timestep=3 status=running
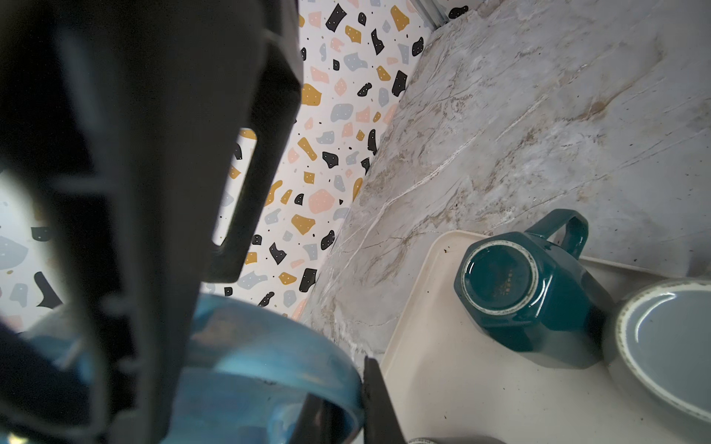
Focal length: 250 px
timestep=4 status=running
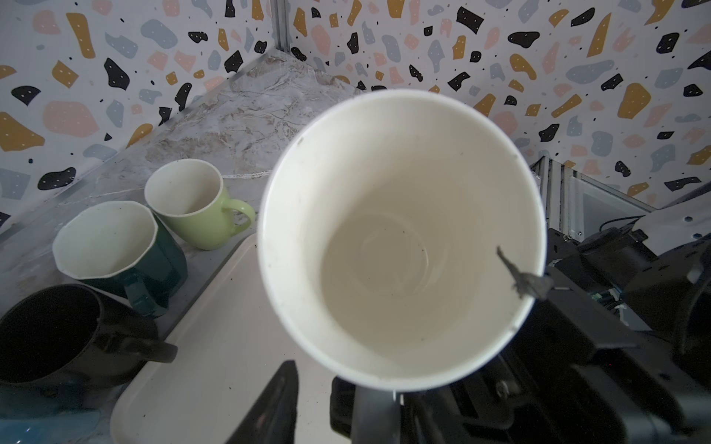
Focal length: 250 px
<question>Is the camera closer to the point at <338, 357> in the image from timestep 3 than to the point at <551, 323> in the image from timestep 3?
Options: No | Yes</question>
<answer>Yes</answer>
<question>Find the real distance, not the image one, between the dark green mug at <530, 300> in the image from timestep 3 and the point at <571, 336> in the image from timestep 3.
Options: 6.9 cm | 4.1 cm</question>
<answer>4.1 cm</answer>
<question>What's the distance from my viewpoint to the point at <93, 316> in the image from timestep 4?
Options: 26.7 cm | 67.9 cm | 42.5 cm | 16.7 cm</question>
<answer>26.7 cm</answer>
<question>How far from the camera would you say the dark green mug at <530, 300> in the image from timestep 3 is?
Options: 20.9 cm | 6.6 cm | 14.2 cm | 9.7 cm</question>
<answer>14.2 cm</answer>
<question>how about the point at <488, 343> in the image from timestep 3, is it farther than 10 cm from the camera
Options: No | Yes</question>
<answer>Yes</answer>
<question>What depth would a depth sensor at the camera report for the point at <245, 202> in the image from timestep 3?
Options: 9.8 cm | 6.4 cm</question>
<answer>9.8 cm</answer>
